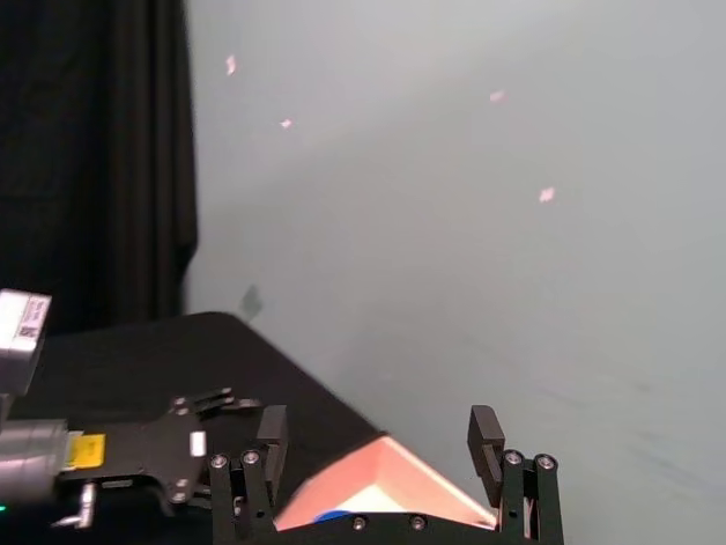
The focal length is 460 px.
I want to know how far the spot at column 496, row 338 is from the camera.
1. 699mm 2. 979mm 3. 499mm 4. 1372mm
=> 3
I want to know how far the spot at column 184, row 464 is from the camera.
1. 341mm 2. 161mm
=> 1
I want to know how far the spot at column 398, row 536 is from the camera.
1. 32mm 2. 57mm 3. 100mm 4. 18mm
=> 3
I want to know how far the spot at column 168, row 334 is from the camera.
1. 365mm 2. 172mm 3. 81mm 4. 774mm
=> 4
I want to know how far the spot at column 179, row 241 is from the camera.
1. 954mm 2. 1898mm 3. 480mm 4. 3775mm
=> 1
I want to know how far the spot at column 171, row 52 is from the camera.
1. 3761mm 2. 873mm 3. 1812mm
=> 2
